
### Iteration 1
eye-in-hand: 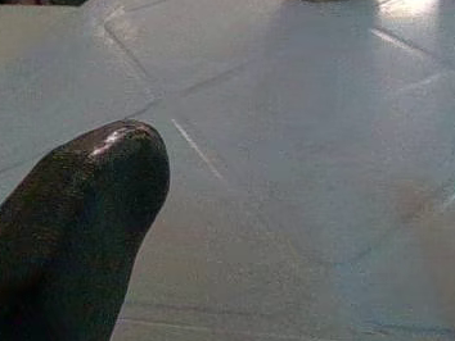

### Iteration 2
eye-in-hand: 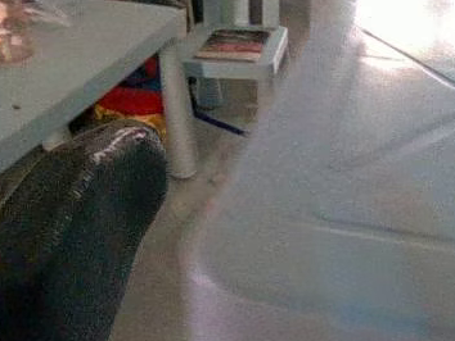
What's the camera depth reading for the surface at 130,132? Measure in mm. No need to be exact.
92 mm

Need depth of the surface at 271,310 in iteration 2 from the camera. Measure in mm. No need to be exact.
140 mm

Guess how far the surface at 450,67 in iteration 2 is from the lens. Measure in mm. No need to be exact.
251 mm

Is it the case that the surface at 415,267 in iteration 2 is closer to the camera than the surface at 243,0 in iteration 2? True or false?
true

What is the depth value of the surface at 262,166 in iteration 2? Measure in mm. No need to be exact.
190 mm

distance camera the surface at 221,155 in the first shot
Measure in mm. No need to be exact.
180 mm

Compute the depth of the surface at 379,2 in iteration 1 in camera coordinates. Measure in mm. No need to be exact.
277 mm

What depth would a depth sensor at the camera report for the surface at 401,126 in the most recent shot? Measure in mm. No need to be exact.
207 mm

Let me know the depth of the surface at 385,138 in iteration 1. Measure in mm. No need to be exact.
175 mm

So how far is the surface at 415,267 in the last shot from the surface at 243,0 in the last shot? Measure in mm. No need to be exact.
1335 mm

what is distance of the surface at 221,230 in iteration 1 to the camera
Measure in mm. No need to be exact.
151 mm

